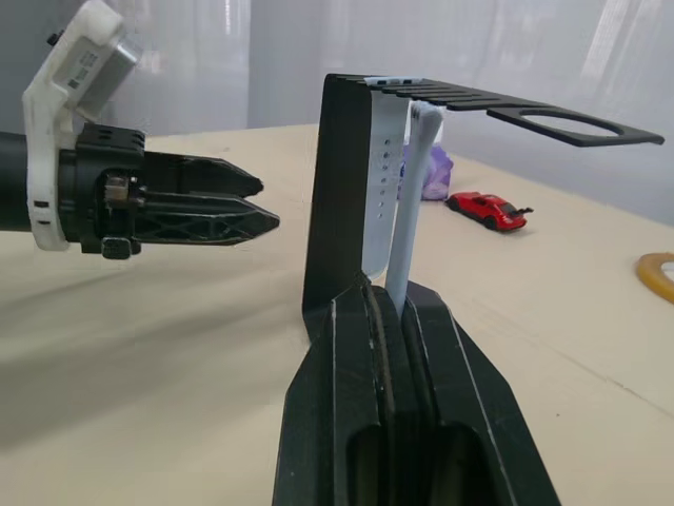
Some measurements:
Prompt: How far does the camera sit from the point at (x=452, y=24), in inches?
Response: Roughly 33.0 in from the viewpoint.

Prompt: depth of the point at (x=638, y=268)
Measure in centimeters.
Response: Its depth is about 42.2 cm.

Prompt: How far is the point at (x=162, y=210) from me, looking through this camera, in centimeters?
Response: Somewhere near 20.4 cm.

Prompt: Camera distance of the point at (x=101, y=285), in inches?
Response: About 11.9 in.

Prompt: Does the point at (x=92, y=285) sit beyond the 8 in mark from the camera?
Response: yes

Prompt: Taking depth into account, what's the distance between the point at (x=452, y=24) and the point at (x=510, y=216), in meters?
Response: Approximately 0.565 m.

